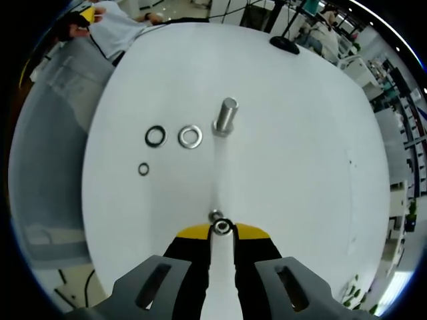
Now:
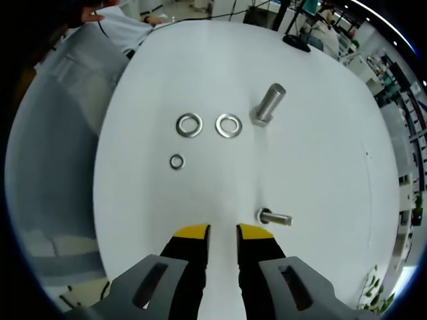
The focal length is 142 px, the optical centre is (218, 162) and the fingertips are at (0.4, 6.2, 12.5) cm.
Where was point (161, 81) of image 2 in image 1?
[136, 92]
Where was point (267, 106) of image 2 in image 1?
[224, 118]
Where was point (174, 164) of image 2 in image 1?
[141, 171]
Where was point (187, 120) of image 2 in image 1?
[154, 132]
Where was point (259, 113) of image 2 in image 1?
[219, 124]
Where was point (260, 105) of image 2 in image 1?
[218, 117]
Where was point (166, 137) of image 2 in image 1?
[136, 146]
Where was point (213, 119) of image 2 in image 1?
[177, 130]
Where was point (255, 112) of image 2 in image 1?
[215, 124]
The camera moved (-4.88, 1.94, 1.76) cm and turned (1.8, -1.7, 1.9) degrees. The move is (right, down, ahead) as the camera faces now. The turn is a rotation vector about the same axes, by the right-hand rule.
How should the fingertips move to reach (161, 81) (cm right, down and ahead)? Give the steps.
In image 1: (136, 92)
Lens distortion: too large to triangulate
Estimated depth ~ 19.4 cm
Right of the camera ~ -9.6 cm
Down from the camera ~ -13.7 cm
Offset = (right, down, depth) - fingertips = (-9.6, -13.7, 19.4) - (0.4, 6.2, 12.5) = (-10.0, -19.9, 6.9) cm
If I closed now, would that point be between the fingertips? no
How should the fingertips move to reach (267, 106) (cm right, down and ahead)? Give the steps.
In image 1: (224, 118)
Lens distortion: too large to triangulate
Estimated depth ~ 15.4 cm
Right of the camera ~ 5.8 cm
Down from the camera ~ -6.8 cm
Offset = (right, down, depth) - fingertips = (5.8, -6.8, 15.4) - (0.4, 6.2, 12.5) = (5.4, -13.0, 2.9) cm
If I closed now, would that point be between the fingertips? no
